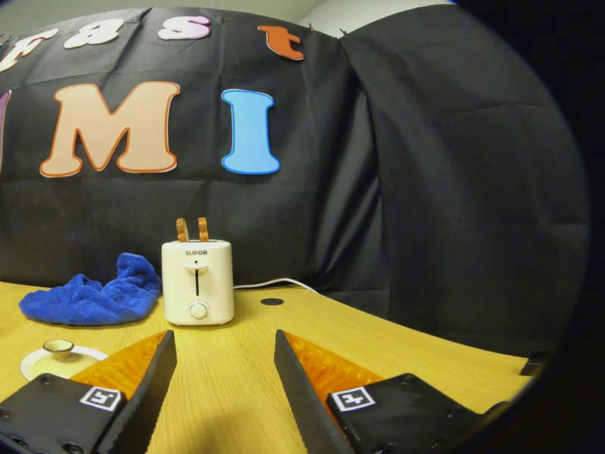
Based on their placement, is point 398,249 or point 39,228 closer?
point 39,228

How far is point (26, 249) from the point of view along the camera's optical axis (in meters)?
0.327

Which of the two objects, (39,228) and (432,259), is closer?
(39,228)

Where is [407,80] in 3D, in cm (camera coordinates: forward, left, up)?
(68.4, -43.8, 58.4)

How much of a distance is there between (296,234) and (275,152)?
0.912 ft

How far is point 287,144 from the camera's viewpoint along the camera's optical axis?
2.291 ft

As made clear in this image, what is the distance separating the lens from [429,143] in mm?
651

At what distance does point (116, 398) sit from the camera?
4.5 cm

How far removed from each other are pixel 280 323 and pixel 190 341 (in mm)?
176

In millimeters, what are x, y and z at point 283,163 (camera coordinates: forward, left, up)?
(688, 50, 209)

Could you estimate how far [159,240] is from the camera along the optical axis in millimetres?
547

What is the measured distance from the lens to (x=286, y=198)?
0.686 m

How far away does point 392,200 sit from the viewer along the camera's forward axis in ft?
2.483

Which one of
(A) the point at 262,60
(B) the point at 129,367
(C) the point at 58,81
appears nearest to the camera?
(B) the point at 129,367

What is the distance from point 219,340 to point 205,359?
6.7 centimetres

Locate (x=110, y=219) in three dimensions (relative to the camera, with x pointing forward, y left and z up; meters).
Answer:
(0.472, 0.479, 0.026)

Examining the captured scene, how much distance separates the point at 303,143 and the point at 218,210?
353mm

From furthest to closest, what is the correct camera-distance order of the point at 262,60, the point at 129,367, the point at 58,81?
the point at 262,60, the point at 58,81, the point at 129,367

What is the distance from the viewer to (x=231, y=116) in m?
0.620

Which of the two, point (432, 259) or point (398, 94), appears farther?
point (398, 94)

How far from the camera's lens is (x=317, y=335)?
1.225ft

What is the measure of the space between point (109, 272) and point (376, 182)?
2.888 feet

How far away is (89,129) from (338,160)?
74.8 centimetres
